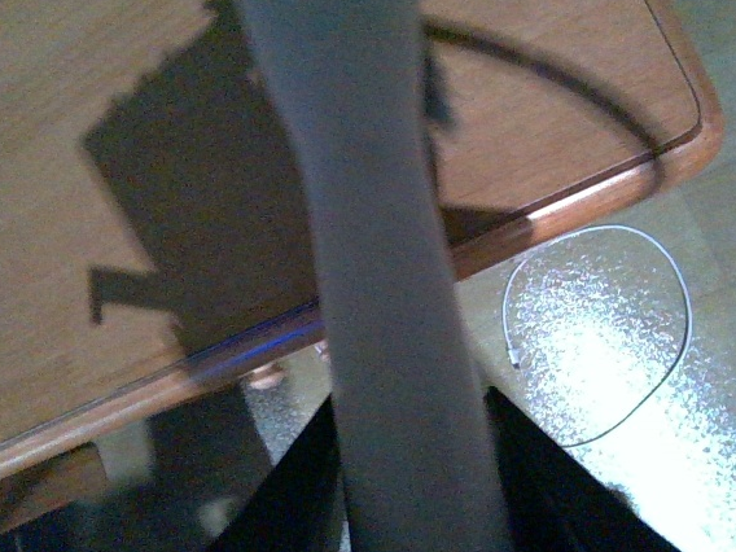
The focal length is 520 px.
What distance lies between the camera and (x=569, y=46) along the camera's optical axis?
0.136m

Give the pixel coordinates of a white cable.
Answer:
[690, 315]

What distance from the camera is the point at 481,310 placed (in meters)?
0.643

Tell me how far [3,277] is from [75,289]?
31mm

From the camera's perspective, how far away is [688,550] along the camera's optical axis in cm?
58.0

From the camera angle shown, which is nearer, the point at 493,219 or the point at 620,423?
the point at 493,219

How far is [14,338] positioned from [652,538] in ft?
0.652

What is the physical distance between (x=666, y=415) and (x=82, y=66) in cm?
64.6

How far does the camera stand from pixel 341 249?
0.313 feet

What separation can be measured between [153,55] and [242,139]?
44 mm

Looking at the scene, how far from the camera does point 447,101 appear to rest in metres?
0.144

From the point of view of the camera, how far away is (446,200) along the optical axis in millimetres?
144

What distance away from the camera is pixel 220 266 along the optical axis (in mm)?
161

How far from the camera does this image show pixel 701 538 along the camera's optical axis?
0.576 metres

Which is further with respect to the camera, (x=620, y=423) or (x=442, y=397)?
(x=620, y=423)

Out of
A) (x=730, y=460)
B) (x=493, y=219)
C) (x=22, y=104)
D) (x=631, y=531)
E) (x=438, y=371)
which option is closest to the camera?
(x=631, y=531)

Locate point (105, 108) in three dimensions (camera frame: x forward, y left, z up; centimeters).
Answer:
(17.4, 8.8, 5.6)

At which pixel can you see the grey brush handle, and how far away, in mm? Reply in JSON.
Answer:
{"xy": [372, 271], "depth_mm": 91}

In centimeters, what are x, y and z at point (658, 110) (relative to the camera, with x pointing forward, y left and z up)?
(13.0, -7.4, 4.2)
